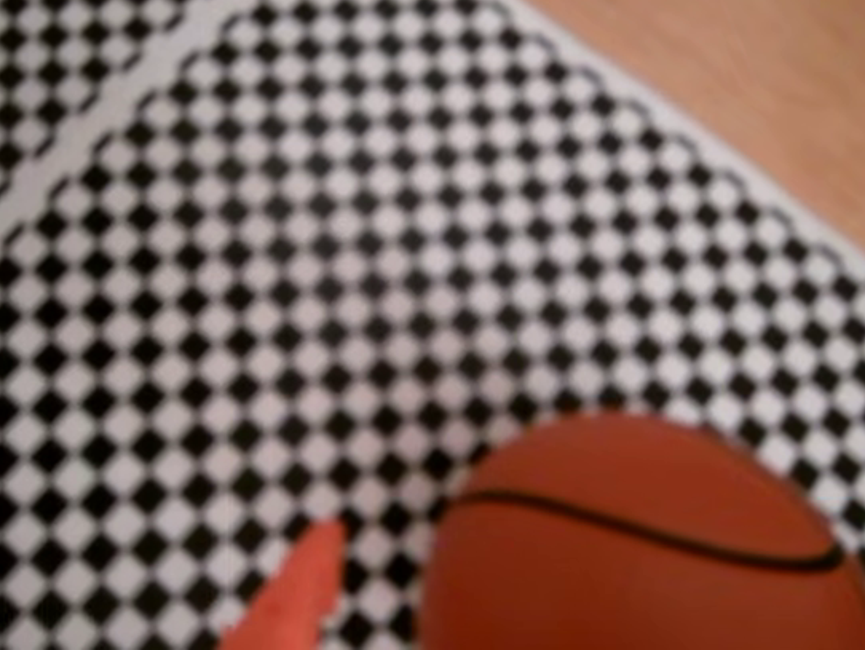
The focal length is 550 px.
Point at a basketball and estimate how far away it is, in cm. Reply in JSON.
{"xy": [651, 545], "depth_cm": 6.0}
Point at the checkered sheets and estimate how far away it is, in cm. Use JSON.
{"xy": [222, 237], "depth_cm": 12.2}
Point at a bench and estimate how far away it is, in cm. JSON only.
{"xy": [731, 27], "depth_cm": 13.9}
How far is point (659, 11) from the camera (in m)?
0.138
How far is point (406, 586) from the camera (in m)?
0.110
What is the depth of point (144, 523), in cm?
11.0
